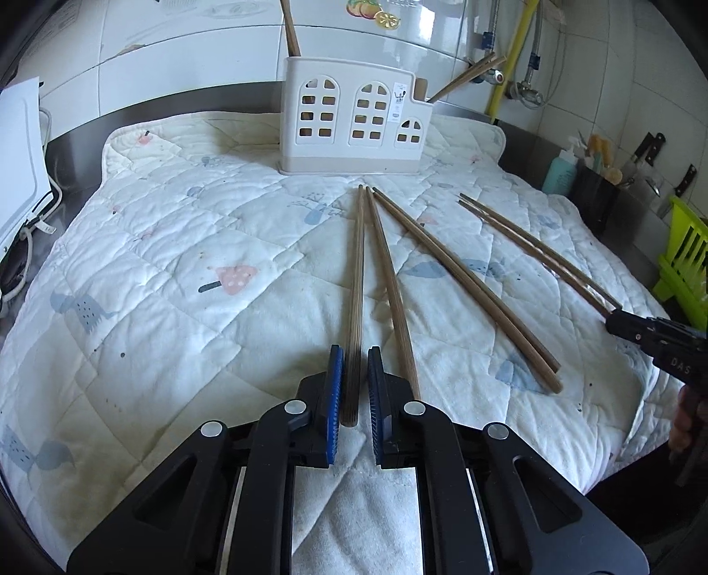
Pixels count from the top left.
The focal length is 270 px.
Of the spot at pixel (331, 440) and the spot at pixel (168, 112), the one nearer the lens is the spot at pixel (331, 440).
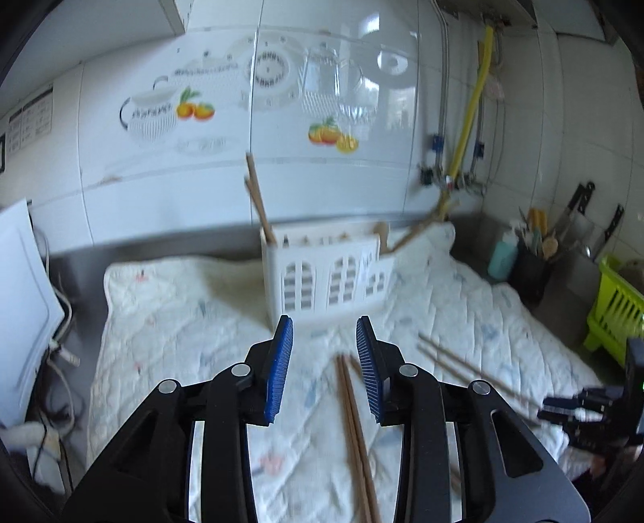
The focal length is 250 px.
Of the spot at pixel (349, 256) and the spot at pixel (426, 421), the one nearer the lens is the spot at pixel (426, 421).
